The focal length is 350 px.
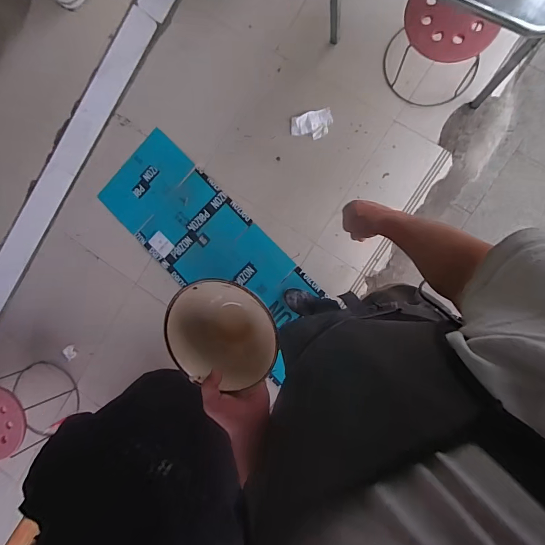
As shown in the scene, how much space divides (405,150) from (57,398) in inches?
72.87

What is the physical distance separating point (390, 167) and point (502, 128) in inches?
18.10

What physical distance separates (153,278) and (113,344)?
0.372 m

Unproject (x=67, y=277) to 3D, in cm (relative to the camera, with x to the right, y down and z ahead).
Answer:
(-104.5, 2.5, 178.6)

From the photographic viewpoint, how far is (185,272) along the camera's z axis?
5.194ft

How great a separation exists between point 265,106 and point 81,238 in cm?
107.6

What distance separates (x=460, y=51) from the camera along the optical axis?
44.83 inches

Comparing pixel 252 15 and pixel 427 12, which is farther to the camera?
pixel 252 15

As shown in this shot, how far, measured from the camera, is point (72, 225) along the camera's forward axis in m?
1.686

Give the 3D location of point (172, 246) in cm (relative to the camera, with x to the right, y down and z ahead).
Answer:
(-45.8, -11.7, 159.9)

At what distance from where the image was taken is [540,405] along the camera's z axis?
187mm

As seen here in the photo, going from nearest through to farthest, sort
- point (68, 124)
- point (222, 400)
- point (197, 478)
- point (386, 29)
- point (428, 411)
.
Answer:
1. point (428, 411)
2. point (222, 400)
3. point (197, 478)
4. point (386, 29)
5. point (68, 124)

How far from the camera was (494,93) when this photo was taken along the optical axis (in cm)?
136.1

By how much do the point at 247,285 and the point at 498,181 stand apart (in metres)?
1.099

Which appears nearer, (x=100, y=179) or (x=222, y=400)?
(x=222, y=400)

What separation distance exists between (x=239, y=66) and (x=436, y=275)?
4.639ft

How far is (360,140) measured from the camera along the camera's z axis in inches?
57.03

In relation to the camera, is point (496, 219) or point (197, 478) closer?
point (197, 478)

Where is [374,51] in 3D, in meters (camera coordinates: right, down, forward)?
(0.414, -0.896, 1.419)

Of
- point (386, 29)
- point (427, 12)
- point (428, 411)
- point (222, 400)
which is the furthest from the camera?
point (386, 29)

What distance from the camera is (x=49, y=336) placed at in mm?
1895

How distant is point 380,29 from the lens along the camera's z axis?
1382 mm

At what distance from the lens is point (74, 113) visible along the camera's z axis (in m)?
1.578
